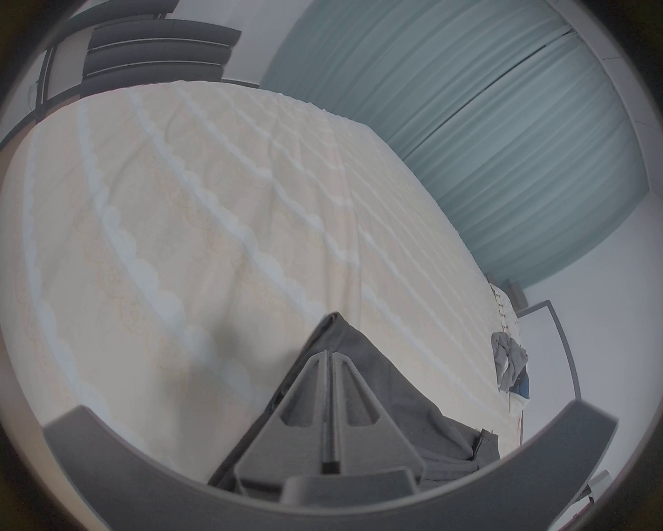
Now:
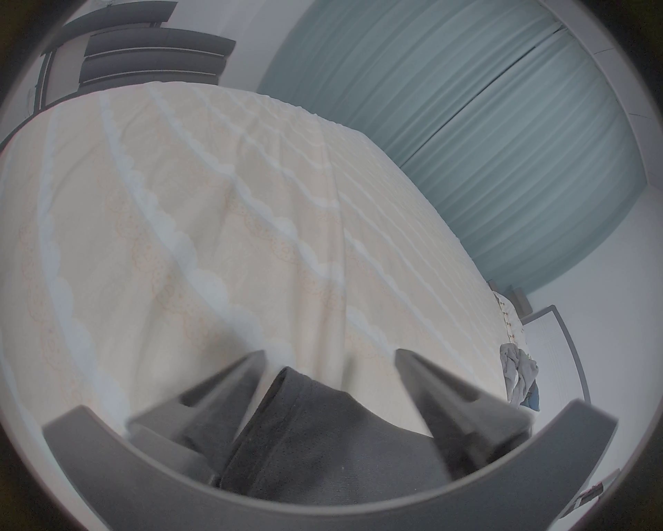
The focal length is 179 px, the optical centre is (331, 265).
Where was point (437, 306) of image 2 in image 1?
[431, 289]
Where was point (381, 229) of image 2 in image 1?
[386, 222]
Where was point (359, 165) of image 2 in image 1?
[366, 162]
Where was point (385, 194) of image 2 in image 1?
[389, 189]
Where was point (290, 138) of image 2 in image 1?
[307, 140]
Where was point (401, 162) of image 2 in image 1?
[404, 154]
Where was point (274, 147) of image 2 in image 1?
[296, 149]
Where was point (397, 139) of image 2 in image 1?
[402, 131]
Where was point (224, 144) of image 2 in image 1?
[257, 148]
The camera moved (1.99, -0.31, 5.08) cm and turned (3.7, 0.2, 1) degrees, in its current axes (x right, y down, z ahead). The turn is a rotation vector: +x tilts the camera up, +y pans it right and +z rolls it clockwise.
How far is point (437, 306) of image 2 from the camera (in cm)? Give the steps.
In image 1: (431, 289)
Lens distortion: too large to triangulate
Depth ≈ 26.5 cm
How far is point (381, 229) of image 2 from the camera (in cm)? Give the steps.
In image 1: (386, 222)
Lens distortion: small
With the camera's turn undone = (386, 222) rotated by (-3.7, -0.2, -1) degrees = (384, 233)
Shift in y = 233 - 229 = 4 px, too small to triangulate
Depth ≈ 27.7 cm
